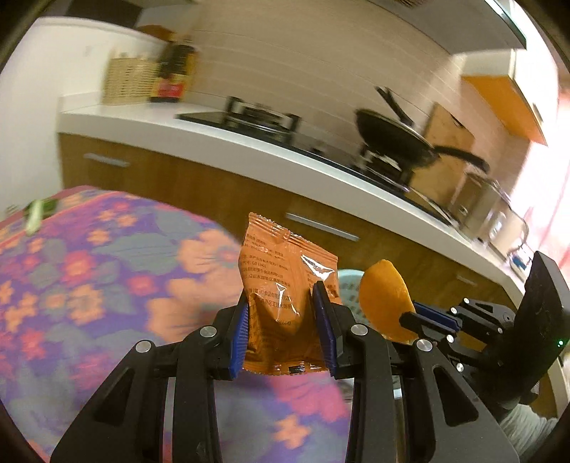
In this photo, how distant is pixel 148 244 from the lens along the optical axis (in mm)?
227

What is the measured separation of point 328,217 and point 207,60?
2.786ft

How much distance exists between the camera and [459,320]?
13.6cm

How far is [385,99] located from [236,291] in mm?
637

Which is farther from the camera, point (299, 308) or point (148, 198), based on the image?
point (148, 198)

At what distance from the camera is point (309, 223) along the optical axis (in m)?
0.396

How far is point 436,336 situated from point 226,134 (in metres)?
0.402

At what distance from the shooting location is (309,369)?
105 millimetres

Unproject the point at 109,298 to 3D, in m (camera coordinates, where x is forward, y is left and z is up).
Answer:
(0.153, 0.168, -0.061)

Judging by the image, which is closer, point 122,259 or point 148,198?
point 122,259

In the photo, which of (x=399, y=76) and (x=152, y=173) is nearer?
(x=152, y=173)

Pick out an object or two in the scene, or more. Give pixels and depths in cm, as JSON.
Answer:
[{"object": "bin", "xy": [347, 285], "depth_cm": 44.1}]

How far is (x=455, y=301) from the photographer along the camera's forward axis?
0.537 meters

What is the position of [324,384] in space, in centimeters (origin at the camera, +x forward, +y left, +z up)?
(17.0, -3.7, -14.1)

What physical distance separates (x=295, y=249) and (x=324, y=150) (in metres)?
0.374

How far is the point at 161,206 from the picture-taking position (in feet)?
0.944

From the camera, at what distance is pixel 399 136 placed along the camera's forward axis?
0.477m

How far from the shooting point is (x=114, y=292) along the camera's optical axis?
160mm
